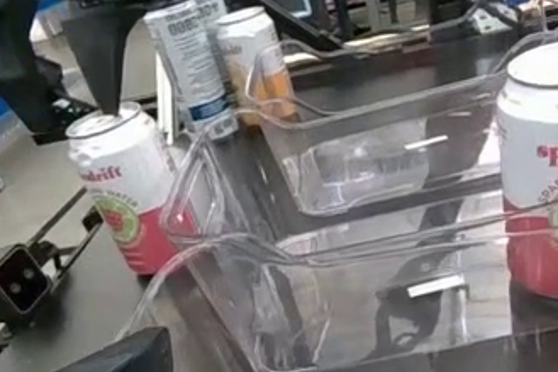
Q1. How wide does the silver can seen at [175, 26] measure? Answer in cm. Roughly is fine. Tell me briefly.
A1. About 5 centimeters.

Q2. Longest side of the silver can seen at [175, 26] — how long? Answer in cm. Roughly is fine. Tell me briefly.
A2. 14 centimeters end to end.

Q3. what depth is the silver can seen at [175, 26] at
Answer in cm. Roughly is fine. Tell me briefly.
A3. The camera is 55 centimeters from the silver can seen at [175, 26].

